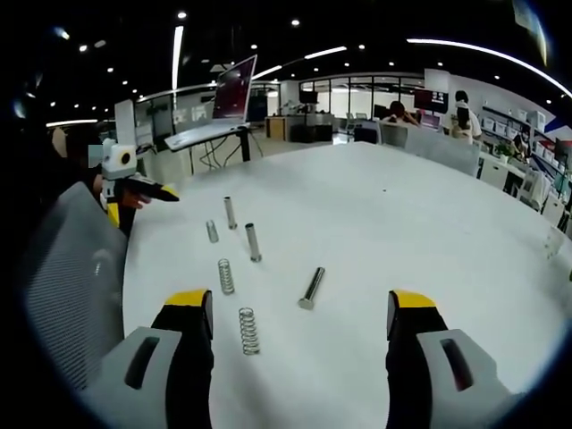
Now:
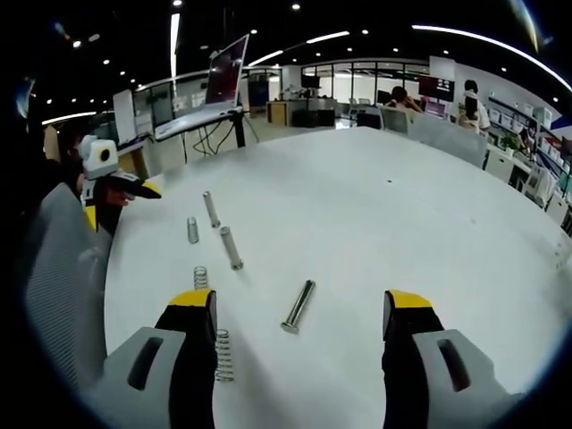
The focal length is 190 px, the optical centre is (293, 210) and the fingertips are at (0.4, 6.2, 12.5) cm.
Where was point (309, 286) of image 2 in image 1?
[320, 271]
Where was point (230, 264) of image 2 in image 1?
[249, 257]
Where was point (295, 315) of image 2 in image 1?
[310, 292]
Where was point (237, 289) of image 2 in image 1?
[257, 277]
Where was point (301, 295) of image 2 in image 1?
[314, 278]
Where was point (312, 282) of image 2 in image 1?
[322, 269]
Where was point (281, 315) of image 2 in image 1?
[297, 295]
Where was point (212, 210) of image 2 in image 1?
[231, 213]
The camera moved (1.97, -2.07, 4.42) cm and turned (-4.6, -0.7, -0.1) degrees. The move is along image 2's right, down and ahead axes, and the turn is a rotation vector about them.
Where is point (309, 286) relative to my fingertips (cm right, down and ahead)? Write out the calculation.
Match in image 1: (320, 271)
Lens distortion: small
Corrected for the turn = (320, 271) rotated by (4.6, 0.7, 0.1) degrees = (322, 255)
Disparity in y = 255 − 286 = -31 px
Pixels from centre = 255 − 210 = 45 px
Depth = (focal length × move down − pixels from centre × move ahead) ÷ disparity = (190 × (-2.07) − 45 × 4.42) ÷ (-31) = (-393.3 − 198.9) ÷ (-31) = -592.2 ÷ (-31) = 19.1 cm
Right of the camera ≈ 1.8 cm
Down from the camera ≈ 8.1 cm
From the fingertips = (right, down, depth) − fingertips = (1.8, 8.1, 19.1) − (0.4, 6.2, 12.5) = (1.4, 1.9, 6.6) cm
Would the fingertips close on that exact spot? no
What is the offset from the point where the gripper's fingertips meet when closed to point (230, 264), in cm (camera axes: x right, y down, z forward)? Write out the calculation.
Match in image 1: (249, 257)
Lens distortion: small
Corrected for the turn = (249, 257) rotated by (4.6, 0.7, 0.1) degrees = (252, 241)
Disparity in y = 241 − 264 = -23 px
Pixels from centre = 241 − 210 = 31 px
Depth = (focal length × move down − pixels from centre × move ahead) ÷ disparity = (190 × (-2.07) − 31 × 4.42) ÷ (-23) = (-393.3 − 137.02) ÷ (-23) = -530.32 ÷ (-23) = 23.1 cm
Right of the camera ≈ -8.2 cm
Down from the camera ≈ 6.9 cm
From the fingertips = (right, down, depth) − fingertips = (-8.2, 6.9, 23.1) − (0.4, 6.2, 12.5) = (-8.6, 0.7, 10.6) cm
Would the fingertips close on that exact spot? no
